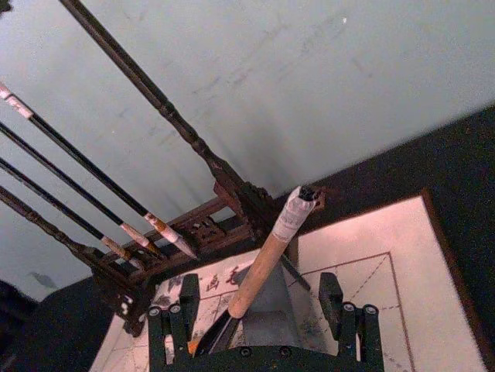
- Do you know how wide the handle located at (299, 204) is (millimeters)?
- Somewhere near 13 mm.
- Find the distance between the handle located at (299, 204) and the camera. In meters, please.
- Roughly 0.172 m.
